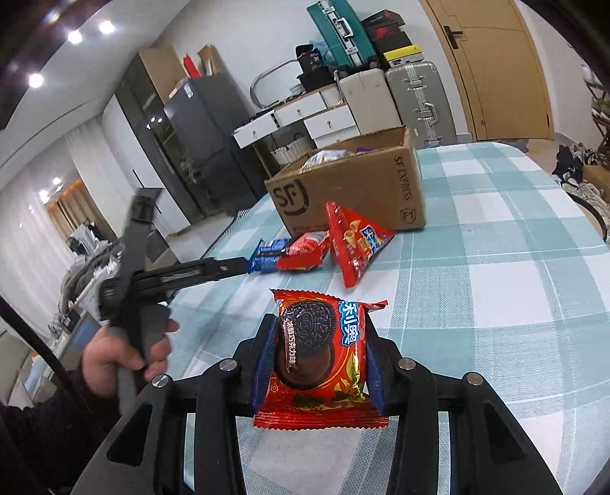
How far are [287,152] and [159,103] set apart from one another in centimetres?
166.6

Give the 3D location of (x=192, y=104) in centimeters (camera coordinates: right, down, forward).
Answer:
(-110.2, -142.3, 150.9)

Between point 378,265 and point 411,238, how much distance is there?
0.055m

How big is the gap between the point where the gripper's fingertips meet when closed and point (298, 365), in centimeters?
3.8

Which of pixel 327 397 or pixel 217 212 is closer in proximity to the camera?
pixel 327 397

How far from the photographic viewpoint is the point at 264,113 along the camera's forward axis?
154.9 cm

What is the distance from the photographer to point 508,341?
12.2cm

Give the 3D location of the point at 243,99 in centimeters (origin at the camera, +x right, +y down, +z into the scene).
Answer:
(-74.5, -168.1, 186.7)

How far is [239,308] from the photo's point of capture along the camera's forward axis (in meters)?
0.294

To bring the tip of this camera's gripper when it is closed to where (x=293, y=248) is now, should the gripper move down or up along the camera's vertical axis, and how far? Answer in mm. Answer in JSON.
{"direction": "up", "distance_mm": 55}

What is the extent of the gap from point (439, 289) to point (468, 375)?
0.141m

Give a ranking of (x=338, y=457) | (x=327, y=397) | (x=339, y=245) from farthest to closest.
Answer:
(x=339, y=245), (x=338, y=457), (x=327, y=397)

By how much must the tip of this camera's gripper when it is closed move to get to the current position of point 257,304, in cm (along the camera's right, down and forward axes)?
(-7.4, 1.6, 15.5)

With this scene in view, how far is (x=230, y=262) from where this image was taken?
0.227m

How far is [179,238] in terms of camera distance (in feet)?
9.634

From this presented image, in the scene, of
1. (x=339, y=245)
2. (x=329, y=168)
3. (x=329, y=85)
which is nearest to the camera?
(x=339, y=245)

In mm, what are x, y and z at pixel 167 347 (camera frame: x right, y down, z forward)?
(-156, 88, 198)

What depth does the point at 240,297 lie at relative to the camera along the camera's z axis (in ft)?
1.024

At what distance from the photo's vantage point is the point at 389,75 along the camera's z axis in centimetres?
107.0

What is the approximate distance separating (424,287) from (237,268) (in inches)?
7.33

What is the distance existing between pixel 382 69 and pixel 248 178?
1.476 m

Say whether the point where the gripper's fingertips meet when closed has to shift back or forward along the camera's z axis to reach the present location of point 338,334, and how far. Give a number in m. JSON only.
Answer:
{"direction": "back", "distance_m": 0.031}

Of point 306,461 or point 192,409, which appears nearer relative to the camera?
point 192,409

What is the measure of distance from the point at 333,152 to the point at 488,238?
25.4 centimetres

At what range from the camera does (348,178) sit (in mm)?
249

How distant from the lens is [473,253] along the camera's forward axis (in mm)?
200

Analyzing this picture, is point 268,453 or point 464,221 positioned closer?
point 268,453
